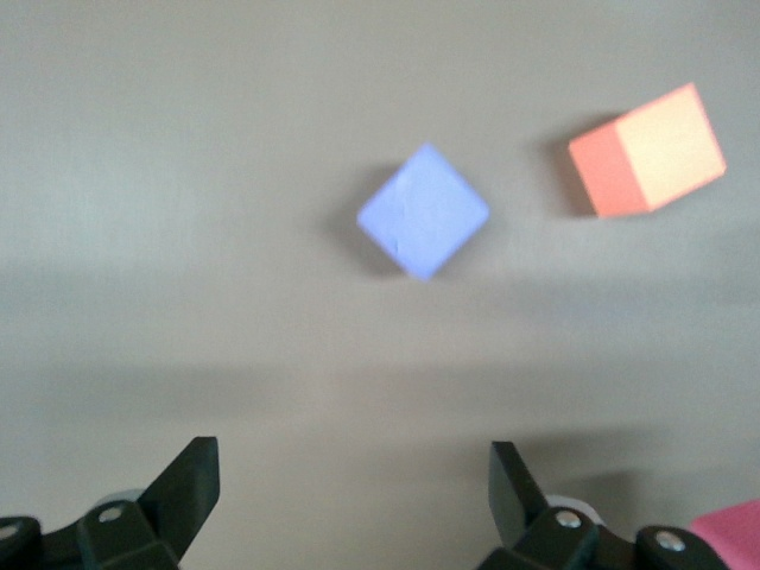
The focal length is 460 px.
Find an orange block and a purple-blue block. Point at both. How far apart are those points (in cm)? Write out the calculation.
Orange block: at (645, 159), depth ≈ 29.5 cm
Purple-blue block: at (423, 214), depth ≈ 28.2 cm
Gap across the image ≈ 15.0 cm
Depth gap = 29.5 - 28.2 = 1.3 cm
Straight-line distance = √(gap across the image² + depth gap²) = √(15.0² + 1.3²) = 15.1 cm
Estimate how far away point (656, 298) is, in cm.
36.6
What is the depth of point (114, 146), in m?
0.315
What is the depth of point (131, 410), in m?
0.331
